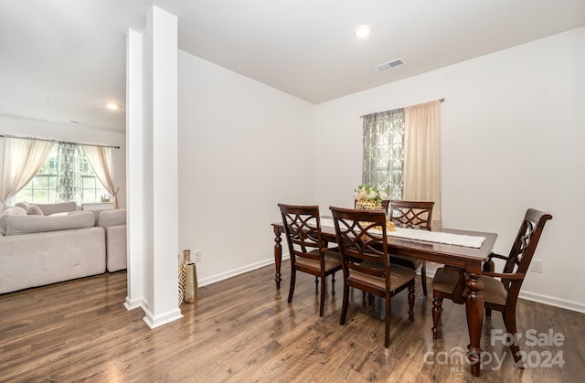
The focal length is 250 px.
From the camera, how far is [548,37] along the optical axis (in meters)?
2.43

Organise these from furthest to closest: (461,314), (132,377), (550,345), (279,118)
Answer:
(279,118) → (461,314) → (550,345) → (132,377)

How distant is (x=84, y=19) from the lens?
2.18 meters

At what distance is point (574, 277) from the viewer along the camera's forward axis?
91.9 inches

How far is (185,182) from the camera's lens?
2.75 metres

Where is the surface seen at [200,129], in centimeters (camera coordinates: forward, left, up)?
(288, 107, 72)

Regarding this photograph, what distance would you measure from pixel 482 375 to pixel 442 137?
2.48m

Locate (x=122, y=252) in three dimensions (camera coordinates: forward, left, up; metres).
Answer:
(3.38, 2.32, -0.83)

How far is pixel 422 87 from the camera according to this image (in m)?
3.24

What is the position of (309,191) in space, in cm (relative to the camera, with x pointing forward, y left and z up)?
(440, -30, 0)

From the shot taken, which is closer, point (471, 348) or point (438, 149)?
point (471, 348)

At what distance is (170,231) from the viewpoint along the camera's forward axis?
214 centimetres

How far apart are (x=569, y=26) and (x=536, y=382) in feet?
9.76

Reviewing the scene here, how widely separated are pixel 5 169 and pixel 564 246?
366 inches

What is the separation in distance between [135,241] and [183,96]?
1.59 meters

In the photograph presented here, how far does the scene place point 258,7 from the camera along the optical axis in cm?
205

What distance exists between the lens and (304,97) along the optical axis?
4.14m

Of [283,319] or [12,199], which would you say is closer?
[283,319]

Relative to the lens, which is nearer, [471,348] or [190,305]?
[471,348]

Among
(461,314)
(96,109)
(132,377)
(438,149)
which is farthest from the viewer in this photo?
(96,109)

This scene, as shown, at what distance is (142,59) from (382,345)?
3.19 m

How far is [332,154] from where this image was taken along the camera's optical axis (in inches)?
167

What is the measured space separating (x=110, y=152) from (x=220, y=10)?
6.38m
